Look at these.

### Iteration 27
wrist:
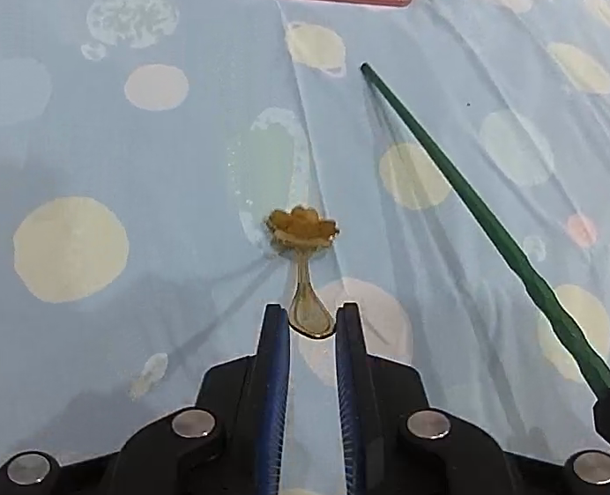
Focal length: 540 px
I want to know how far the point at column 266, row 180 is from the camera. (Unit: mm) Maybe 232 mm.
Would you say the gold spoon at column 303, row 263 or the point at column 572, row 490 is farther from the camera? The gold spoon at column 303, row 263.
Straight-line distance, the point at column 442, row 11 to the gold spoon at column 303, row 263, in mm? They're about 208 mm apart.

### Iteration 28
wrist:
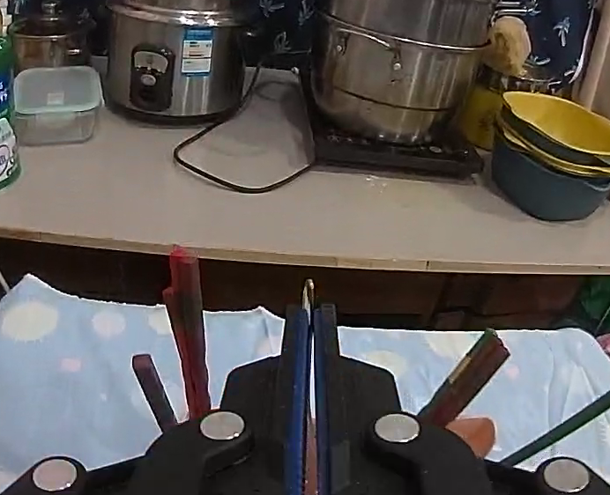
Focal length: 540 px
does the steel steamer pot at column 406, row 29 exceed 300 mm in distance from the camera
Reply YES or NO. YES.
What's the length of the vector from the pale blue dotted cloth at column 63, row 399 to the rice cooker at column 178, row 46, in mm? Roughly 557 mm in a straight line.

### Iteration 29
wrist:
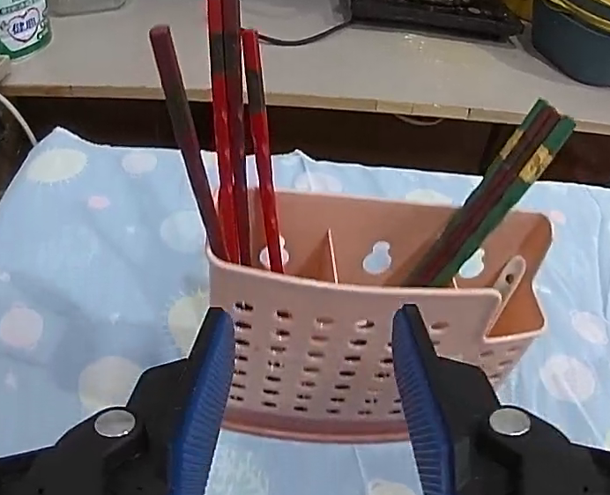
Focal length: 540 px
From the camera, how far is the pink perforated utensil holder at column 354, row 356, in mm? Roughly 276 mm from the viewpoint.

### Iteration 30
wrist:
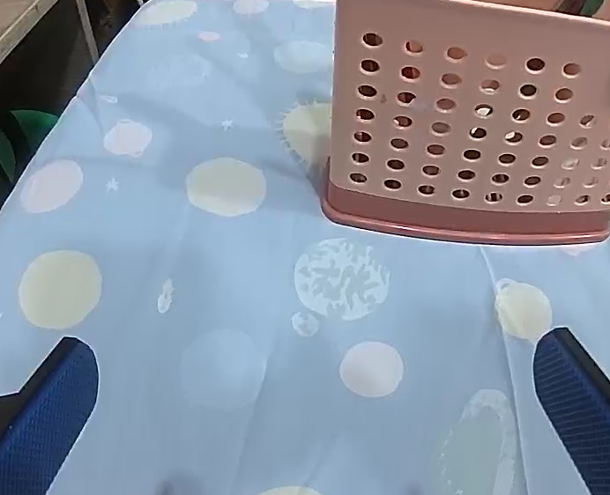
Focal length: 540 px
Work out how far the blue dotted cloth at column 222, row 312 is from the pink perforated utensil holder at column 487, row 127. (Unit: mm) They're about 163 mm apart.
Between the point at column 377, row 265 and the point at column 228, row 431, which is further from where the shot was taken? I think the point at column 377, row 265.
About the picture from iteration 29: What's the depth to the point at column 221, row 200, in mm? I'd say 270 mm.
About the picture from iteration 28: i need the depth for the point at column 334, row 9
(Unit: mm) Depth: 749 mm.
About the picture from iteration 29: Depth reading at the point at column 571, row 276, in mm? It's roughly 462 mm from the lens.
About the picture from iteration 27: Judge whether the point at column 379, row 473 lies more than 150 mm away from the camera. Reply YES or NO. NO.
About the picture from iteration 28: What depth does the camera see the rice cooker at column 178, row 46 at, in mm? Roughly 770 mm from the viewpoint.
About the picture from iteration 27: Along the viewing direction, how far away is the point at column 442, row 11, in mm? Approximately 319 mm.
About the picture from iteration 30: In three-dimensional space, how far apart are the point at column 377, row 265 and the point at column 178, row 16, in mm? Approximately 326 mm.
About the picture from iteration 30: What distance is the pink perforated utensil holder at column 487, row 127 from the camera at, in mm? The camera is 249 mm from the pink perforated utensil holder at column 487, row 127.
